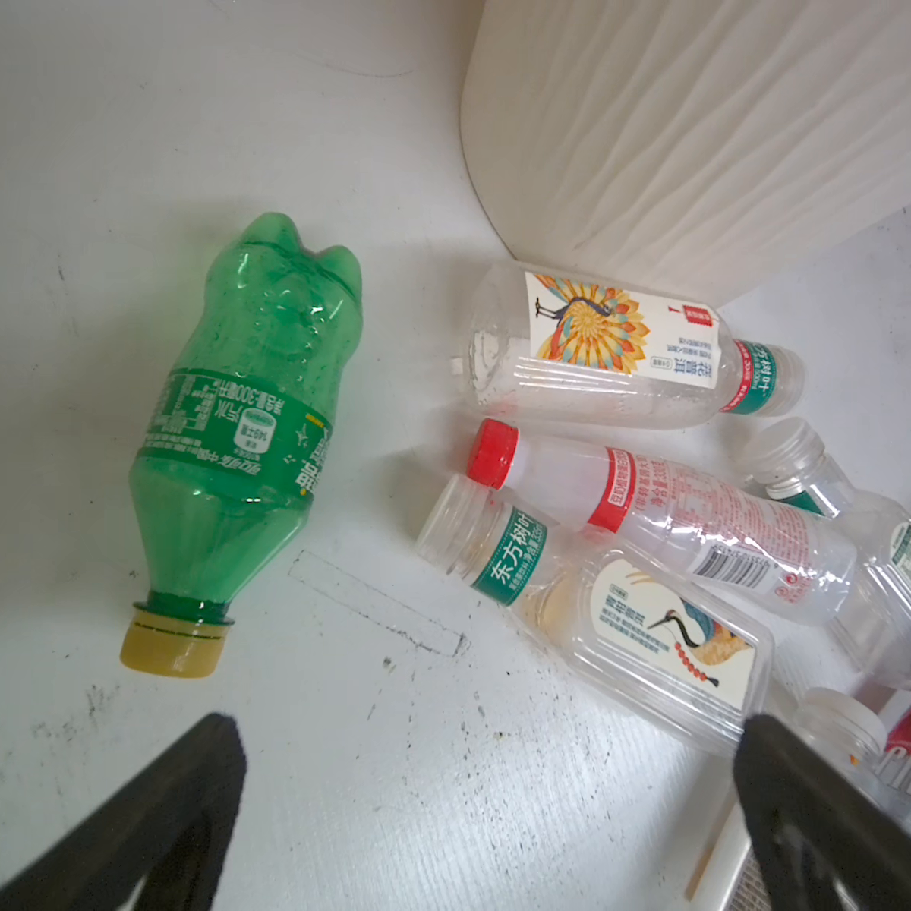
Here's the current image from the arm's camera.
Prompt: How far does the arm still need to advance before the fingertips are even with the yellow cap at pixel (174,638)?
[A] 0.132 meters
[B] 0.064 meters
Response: [B] 0.064 meters

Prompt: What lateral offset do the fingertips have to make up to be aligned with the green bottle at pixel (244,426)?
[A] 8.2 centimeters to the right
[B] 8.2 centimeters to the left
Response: [B] 8.2 centimeters to the left

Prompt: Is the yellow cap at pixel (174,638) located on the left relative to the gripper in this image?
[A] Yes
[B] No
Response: [A] Yes

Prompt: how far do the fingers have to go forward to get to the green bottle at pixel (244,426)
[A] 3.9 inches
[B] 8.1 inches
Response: [A] 3.9 inches

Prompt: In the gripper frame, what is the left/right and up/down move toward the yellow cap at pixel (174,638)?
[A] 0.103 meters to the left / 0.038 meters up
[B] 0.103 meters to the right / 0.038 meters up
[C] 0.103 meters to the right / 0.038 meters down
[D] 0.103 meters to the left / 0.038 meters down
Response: [D] 0.103 meters to the left / 0.038 meters down

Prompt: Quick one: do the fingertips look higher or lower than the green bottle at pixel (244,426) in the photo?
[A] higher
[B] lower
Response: [B] lower

